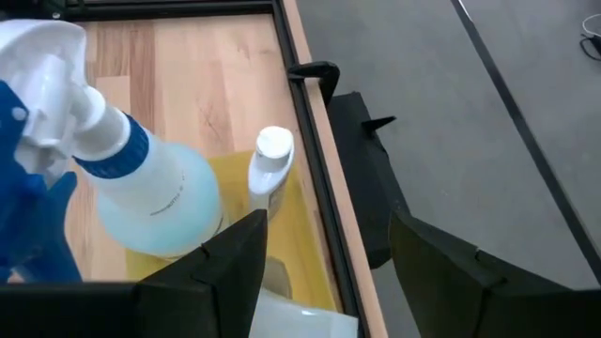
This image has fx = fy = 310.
Q: If the image were spun a whole turn in its own plane, would the white-capped bottle seen at 270,169 lie to the left or right of the blue-liquid spray bottle seen at 141,192?
A: right
Q: On a slide of this picture viewed from its reverse side, which way from the white-capped bottle seen at 270,169 is the blue-liquid spray bottle seen at 141,192, right or left?
A: right
